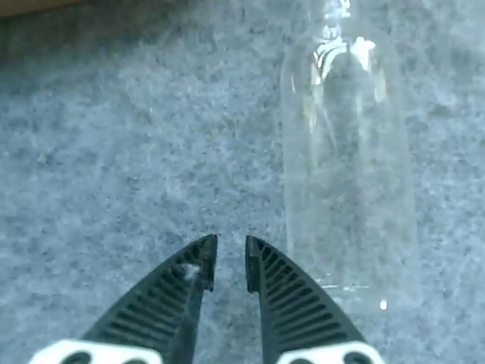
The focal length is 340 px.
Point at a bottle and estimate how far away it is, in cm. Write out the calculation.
Location: (349, 200)
Edge pixels: (284, 158), (409, 153)
Apparent span = sqrt((409 - 284)^2 + (158 - 153)^2) = 125 px
True span ≈ 5.1 cm
Distance from the camera = focal length * true span / apparent span = 340 * 5.1 / 125 = 13.9 cm
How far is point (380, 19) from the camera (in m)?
0.15
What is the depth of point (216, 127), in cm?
14.1
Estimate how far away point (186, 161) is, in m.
0.14
